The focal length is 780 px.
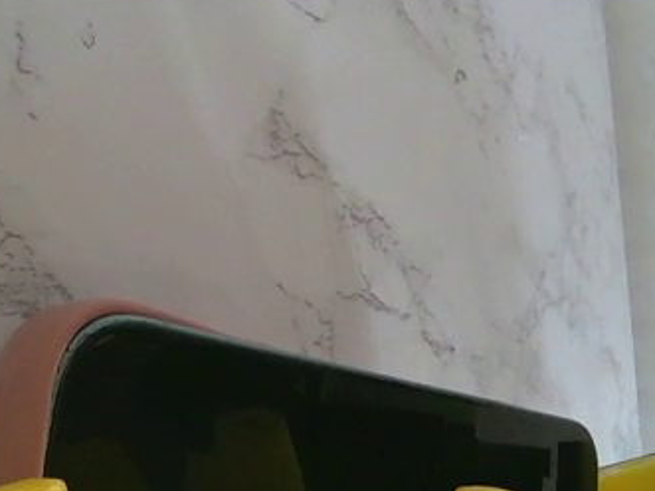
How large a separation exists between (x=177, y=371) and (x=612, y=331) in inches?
20.22

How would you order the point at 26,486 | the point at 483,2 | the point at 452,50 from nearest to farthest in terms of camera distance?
the point at 26,486
the point at 452,50
the point at 483,2

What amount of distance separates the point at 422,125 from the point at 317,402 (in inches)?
5.98

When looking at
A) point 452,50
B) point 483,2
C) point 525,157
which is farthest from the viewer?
point 525,157

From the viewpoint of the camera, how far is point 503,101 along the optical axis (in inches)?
14.06

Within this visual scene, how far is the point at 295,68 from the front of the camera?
7.34 inches

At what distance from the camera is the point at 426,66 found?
0.890 feet

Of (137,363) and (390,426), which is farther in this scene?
(390,426)

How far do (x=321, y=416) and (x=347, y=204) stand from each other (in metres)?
0.085

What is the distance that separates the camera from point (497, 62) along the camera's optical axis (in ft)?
1.170

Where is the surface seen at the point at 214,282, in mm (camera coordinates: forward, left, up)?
(148, 22, -7)

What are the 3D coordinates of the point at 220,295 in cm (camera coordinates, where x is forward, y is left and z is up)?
(15.0, 2.1, -1.0)

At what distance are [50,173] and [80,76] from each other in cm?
1.8

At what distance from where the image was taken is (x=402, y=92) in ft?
0.813

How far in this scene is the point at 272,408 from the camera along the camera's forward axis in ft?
0.397

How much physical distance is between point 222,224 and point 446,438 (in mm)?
61

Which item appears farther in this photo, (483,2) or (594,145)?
(594,145)

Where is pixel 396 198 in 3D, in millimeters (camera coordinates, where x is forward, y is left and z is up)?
(234, -20, 14)

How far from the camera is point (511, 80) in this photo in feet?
1.233

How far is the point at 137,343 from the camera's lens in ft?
0.342

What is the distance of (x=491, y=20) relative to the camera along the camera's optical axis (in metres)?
0.353

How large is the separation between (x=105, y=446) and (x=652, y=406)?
2.198 feet

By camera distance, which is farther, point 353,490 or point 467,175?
point 467,175
